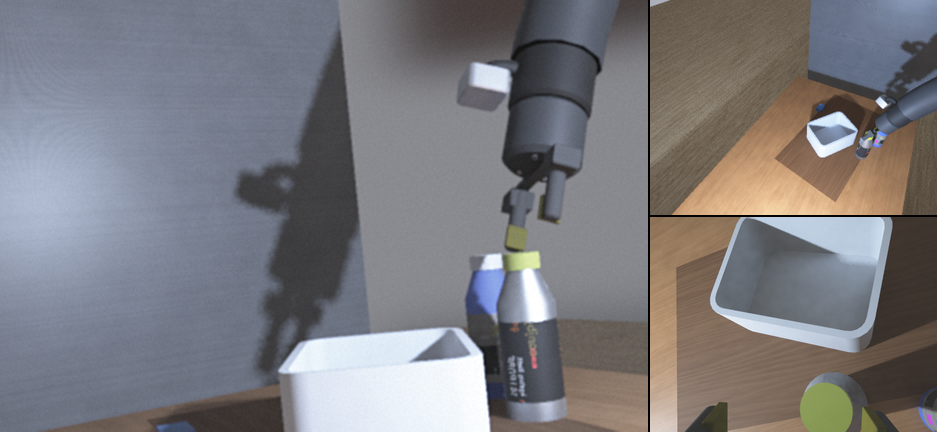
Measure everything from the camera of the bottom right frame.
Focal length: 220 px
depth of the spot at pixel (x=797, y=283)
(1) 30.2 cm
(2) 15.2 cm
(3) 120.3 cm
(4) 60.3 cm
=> (1) 30.2 cm
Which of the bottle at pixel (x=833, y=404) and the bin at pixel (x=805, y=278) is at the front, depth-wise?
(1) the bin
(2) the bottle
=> (2) the bottle
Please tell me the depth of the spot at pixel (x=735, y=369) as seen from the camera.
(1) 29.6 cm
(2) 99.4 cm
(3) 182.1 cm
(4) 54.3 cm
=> (1) 29.6 cm
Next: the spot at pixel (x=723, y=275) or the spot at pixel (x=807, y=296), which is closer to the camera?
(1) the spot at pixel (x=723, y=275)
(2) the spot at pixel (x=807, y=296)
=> (1) the spot at pixel (x=723, y=275)
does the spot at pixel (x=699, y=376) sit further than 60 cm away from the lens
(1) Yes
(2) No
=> (2) No
